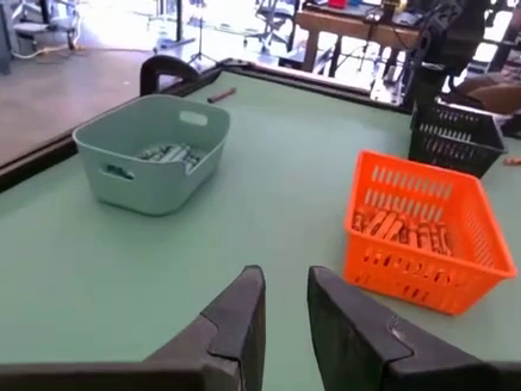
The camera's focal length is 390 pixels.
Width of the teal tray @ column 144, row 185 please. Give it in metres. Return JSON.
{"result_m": 0.138}

